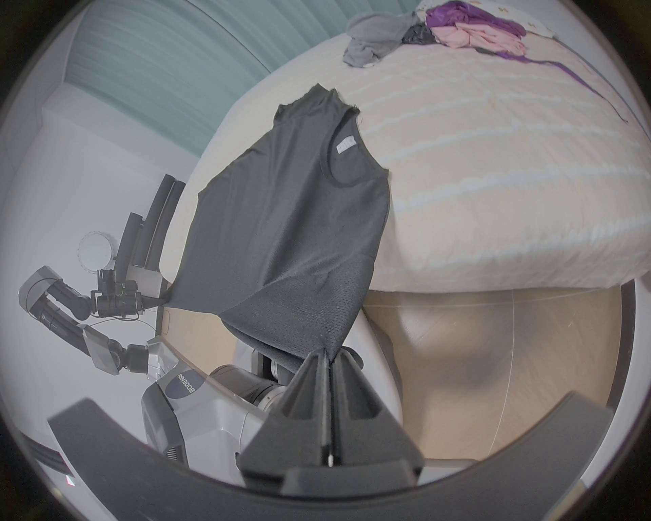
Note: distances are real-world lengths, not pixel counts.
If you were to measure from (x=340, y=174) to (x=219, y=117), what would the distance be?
226.7cm

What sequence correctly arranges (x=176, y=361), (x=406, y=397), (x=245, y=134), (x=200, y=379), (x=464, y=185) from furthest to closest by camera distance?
(x=245, y=134) → (x=406, y=397) → (x=176, y=361) → (x=200, y=379) → (x=464, y=185)

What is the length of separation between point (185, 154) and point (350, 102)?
9.156 ft

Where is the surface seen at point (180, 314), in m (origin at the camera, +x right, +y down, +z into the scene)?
(-1.499, 0.561, 1.461)

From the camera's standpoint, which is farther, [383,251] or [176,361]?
[176,361]

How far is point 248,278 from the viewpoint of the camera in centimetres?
26.3

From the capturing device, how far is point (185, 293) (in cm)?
39.5

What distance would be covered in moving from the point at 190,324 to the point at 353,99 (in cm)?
182.4

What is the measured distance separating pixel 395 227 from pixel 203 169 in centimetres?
95.9

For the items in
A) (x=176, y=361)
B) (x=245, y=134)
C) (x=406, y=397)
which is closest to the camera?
(x=176, y=361)

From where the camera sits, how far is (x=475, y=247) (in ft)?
0.467

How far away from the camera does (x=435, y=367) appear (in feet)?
1.377

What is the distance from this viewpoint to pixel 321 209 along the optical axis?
0.227 metres

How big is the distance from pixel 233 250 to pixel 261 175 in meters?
0.169

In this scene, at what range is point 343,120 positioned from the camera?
0.258 m

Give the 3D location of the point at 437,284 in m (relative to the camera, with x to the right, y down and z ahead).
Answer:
(0.142, 0.031, 0.199)

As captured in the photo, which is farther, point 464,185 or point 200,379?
point 200,379

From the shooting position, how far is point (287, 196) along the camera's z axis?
0.268 metres

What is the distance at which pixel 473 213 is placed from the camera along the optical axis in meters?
0.139

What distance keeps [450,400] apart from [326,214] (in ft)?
2.012

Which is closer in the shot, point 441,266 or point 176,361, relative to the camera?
point 441,266

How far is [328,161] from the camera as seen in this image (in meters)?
0.247

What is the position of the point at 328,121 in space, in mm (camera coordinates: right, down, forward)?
(6, -260, 279)
